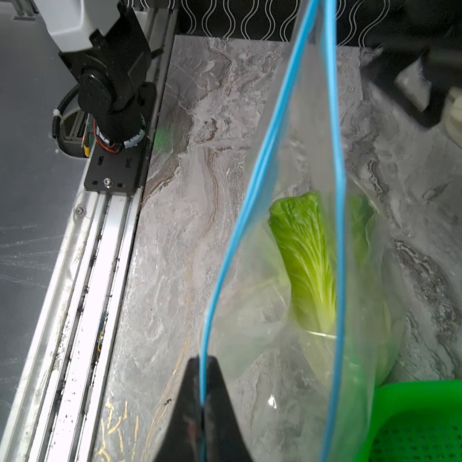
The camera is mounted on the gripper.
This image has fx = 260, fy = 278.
Measured at the fingertips, my distance to the green basket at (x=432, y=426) is 0.314m.
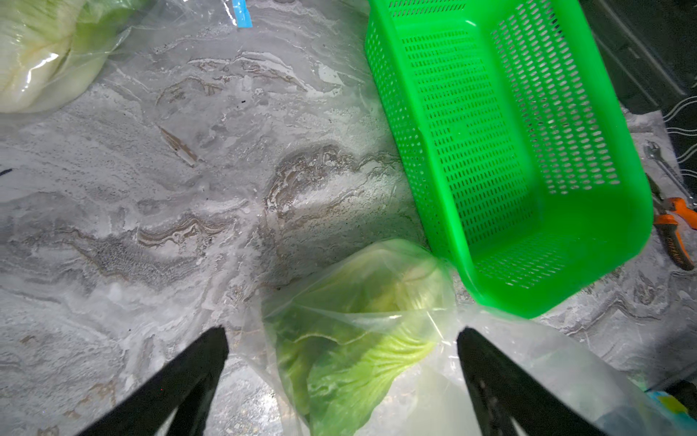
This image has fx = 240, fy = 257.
Measured at the fingertips, my distance to the bagged cabbage at (x=357, y=323) is 0.107m.
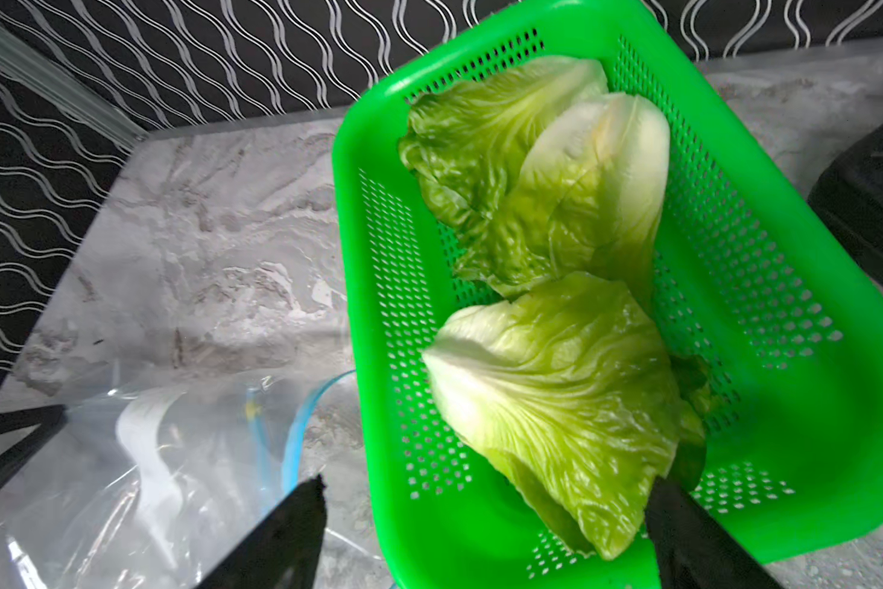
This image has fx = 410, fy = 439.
Measured at the fingertips, my distance to the green basket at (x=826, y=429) is 0.203m.
